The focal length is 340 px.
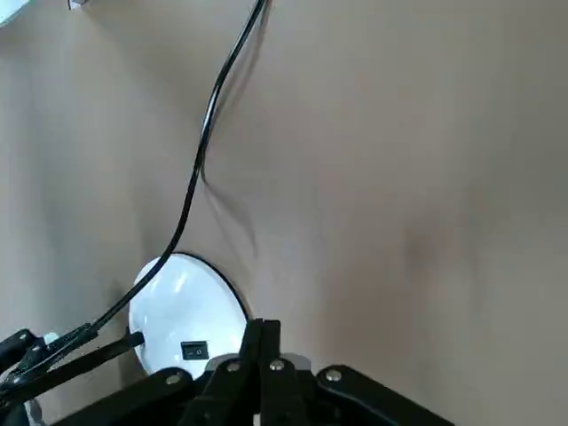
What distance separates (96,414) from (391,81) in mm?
204

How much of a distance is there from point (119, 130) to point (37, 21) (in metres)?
0.174

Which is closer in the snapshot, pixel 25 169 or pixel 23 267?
pixel 25 169

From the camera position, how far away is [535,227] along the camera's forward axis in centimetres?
17.5

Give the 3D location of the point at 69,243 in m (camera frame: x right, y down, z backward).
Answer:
(-0.249, 0.034, -0.394)

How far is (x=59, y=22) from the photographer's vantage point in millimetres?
350

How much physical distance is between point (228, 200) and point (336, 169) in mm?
93

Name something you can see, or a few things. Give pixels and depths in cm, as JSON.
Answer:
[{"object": "small dark rectangle", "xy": [193, 351], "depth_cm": 28.6}]

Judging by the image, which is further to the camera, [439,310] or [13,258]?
[13,258]

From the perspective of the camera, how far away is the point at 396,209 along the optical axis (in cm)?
20.8

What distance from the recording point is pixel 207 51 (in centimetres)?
26.3

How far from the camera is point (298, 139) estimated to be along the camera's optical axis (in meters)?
0.234

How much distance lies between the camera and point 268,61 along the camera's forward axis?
0.238 m

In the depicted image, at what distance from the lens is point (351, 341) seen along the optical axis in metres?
0.235

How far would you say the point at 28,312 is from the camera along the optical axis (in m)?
0.470

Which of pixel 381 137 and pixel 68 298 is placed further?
pixel 68 298

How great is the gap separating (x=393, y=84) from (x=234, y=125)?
0.118m

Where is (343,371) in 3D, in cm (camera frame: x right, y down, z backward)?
(1.8, 4.7, -10.3)
